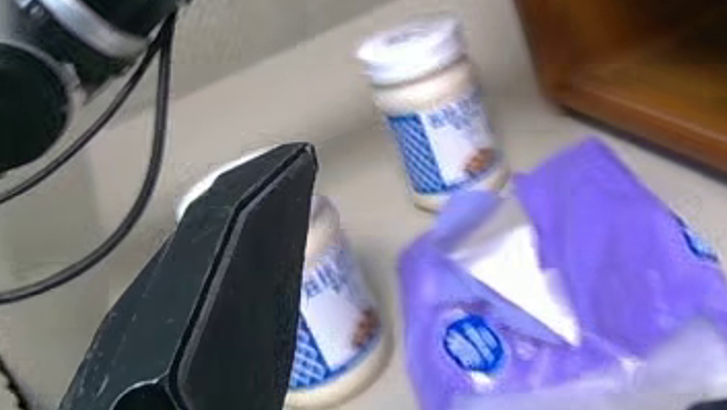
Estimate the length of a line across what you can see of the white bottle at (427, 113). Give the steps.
True size ≈ 5.0 cm
Opposite edges: (391, 127), (480, 95)
Size in the image = sqrt((480 - 391)^2 + (127 - 95)^2) = 95 px
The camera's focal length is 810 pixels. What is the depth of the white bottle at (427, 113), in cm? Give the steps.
Distance from the camera = focal length * true size / size in the image = 810 * 5.0 / 95 = 42.6 cm
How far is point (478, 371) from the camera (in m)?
0.234
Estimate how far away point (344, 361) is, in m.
0.314
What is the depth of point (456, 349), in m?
0.244
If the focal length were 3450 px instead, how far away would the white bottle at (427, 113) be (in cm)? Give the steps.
Distance from the camera = focal length * true size / size in the image = 3450 * 5.0 / 95 = 181.6 cm
